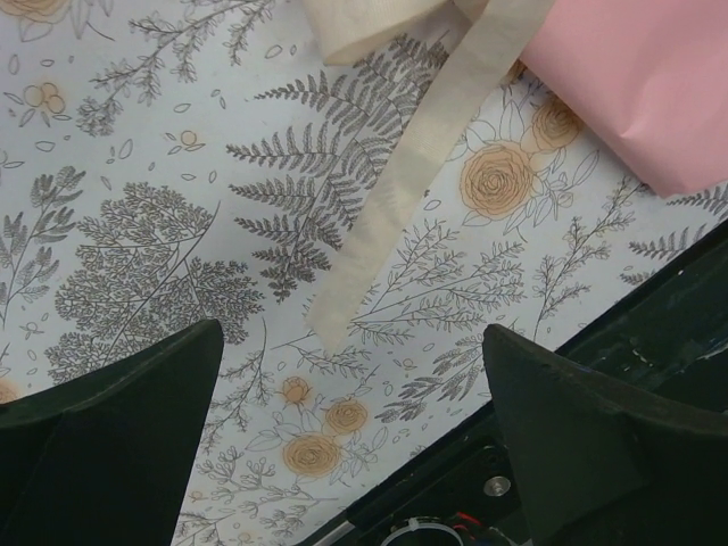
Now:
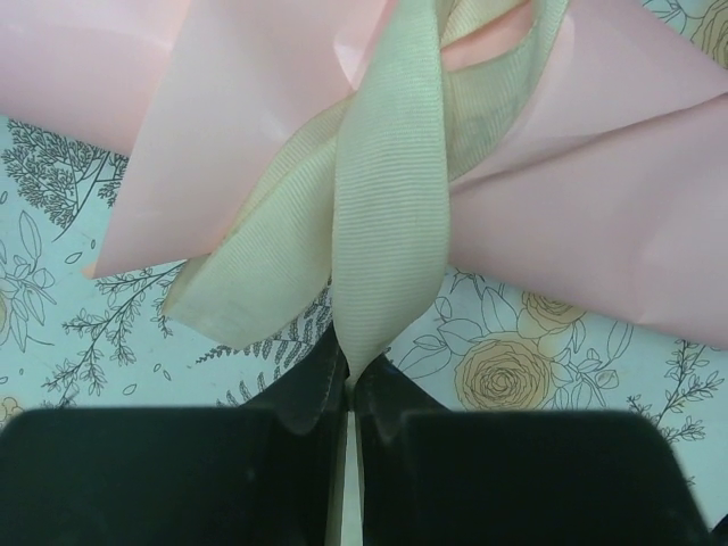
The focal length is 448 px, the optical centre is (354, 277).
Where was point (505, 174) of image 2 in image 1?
out of view
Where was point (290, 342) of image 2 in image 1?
[344, 102]
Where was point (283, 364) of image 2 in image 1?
[332, 120]
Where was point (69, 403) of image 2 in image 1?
[115, 106]
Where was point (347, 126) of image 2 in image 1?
out of view
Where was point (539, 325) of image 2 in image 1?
[536, 143]
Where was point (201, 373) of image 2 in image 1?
[256, 110]
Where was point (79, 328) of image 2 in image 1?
[146, 30]
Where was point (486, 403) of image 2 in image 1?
[477, 196]
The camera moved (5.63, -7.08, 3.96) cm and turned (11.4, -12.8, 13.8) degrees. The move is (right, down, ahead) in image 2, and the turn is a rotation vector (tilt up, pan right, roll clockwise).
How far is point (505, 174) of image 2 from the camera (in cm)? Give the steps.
In image 1: out of view, so can't triangulate
Depth ≈ 11.7 cm
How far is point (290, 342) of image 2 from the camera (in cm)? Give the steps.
In image 1: (344, 102)
Lens distortion: small
With the camera's turn undone = (344, 102) rotated by (-11.4, 12.8, -13.8) degrees = (413, 192)
Parallax in y = 192 - 342 = -150 px
Pixels from centre = 192 - 277 = -85 px
Depth = (focal length * move down - pixels from centre * move ahead) / parallax = (448 * (-7.08) - (-85) * 3.96) / (-150) = (-3171.84 - (-336.6)) / (-150) = -2835.24 / (-150) = 18.9 cm
